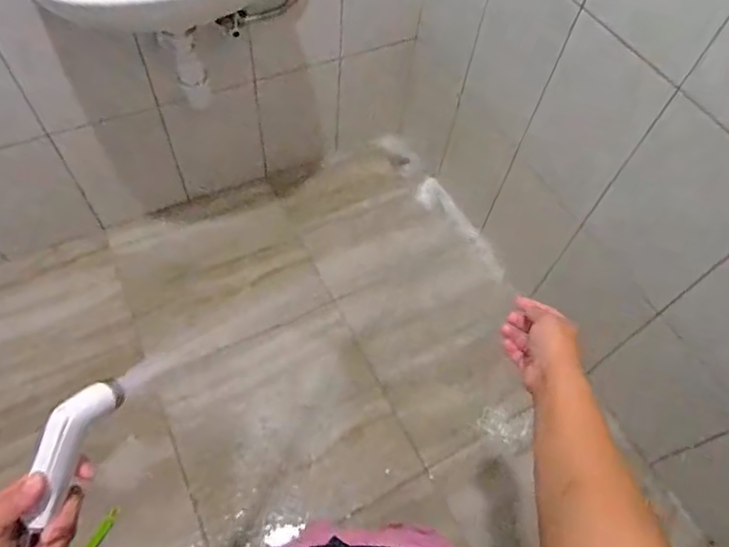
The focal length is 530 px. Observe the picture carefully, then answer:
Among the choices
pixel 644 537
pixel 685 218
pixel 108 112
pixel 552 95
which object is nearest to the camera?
pixel 644 537

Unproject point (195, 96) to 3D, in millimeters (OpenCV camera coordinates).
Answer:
(-384, -406, 1196)

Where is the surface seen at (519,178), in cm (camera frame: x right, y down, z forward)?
(40.0, -24.6, 133.6)

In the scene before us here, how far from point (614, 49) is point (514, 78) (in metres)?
0.297

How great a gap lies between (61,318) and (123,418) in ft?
1.175

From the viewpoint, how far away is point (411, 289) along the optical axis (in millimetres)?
1514

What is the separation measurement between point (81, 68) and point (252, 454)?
949mm

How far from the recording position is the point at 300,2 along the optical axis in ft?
4.029

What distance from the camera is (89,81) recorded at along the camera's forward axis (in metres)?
1.183

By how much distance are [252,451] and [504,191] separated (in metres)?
0.914

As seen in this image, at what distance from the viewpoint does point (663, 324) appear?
109.2 cm

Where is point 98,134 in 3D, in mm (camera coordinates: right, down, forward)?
(-662, -350, 1320)

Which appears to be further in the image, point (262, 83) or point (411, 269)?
point (411, 269)

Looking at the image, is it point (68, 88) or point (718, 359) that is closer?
point (718, 359)

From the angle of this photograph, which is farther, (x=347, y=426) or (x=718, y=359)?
(x=347, y=426)

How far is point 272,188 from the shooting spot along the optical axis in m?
1.601

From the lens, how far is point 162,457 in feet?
4.160

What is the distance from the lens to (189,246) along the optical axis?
1540 millimetres

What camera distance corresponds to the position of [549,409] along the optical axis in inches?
17.92

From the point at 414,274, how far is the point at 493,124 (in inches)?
18.71

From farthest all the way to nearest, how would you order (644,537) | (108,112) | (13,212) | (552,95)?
(13,212), (108,112), (552,95), (644,537)

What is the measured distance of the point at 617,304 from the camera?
3.895ft

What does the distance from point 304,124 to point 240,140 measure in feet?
0.636
